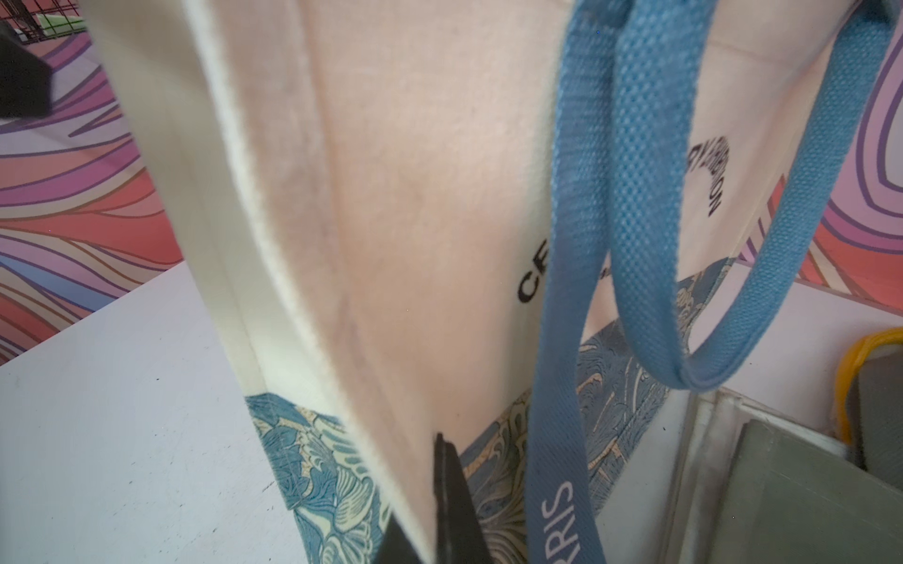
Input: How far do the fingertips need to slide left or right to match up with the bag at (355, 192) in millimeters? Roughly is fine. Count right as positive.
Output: -15
